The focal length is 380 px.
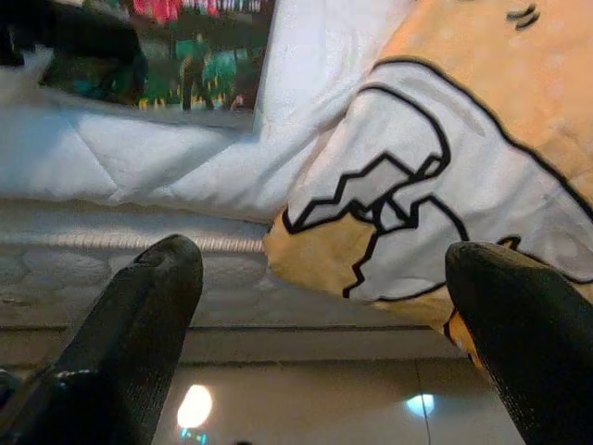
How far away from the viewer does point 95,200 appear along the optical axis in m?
0.276

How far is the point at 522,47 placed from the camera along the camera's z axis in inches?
11.11

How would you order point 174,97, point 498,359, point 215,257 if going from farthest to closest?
point 215,257 → point 174,97 → point 498,359

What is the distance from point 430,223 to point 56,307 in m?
0.388

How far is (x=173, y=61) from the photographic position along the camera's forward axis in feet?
0.883

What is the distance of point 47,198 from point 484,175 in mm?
320

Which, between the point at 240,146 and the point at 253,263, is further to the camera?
the point at 253,263

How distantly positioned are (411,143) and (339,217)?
0.244 ft

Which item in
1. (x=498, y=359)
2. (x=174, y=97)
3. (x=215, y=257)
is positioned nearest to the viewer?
(x=498, y=359)

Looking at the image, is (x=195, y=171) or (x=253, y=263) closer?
(x=195, y=171)

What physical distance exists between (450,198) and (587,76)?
130mm

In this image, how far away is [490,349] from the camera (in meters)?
0.083

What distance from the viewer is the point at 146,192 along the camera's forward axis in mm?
272

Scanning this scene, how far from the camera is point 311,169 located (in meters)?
0.270

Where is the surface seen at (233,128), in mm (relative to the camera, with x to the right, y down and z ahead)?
(-43, -65, 267)

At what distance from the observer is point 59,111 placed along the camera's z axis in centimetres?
25.7

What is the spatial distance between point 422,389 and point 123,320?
2.720 feet

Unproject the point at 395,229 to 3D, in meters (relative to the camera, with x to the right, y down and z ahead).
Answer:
(0.076, 0.007, 0.286)

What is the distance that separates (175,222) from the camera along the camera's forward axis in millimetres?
303

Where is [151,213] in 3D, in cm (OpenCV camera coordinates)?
(-11.3, -0.5, 29.7)

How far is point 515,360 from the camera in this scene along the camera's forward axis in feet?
0.243

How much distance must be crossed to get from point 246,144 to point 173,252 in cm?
19.1
